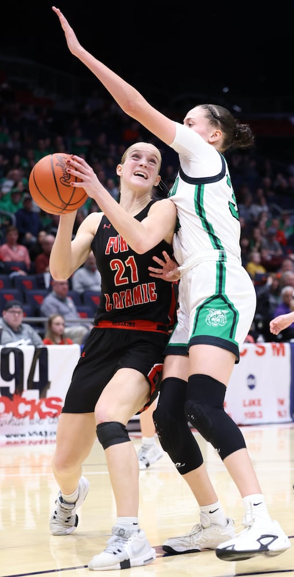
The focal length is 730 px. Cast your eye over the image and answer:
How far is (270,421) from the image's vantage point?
9.53 m

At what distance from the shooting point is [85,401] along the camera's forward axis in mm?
3611

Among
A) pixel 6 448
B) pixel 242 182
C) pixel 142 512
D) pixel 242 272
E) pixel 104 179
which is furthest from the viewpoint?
pixel 242 182

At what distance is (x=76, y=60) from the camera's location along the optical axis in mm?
20812

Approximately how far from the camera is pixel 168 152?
61.8 feet

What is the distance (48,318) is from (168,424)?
5.85 m

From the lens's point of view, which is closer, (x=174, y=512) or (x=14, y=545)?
(x=14, y=545)

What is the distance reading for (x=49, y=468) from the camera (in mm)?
6180

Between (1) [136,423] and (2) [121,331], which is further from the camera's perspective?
(1) [136,423]

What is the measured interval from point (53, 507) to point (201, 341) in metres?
2.03

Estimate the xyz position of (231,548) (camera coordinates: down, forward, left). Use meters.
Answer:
(1.02, 2.85, -0.33)

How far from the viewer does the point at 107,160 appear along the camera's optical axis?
655 inches

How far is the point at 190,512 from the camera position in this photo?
4.51 metres

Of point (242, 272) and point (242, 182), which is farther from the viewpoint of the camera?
point (242, 182)

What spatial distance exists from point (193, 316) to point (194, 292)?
11 centimetres

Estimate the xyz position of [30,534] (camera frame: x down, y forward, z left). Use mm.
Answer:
(1321, 3908, 624)

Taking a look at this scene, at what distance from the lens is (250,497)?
299cm

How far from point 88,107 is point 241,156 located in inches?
184

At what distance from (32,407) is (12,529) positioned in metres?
3.91

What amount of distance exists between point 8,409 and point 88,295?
3.81m

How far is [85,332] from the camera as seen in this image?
9414 mm

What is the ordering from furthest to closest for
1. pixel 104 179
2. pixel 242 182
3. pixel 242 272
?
pixel 242 182 → pixel 104 179 → pixel 242 272

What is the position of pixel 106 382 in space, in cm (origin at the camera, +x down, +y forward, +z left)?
(46, 358, 20)
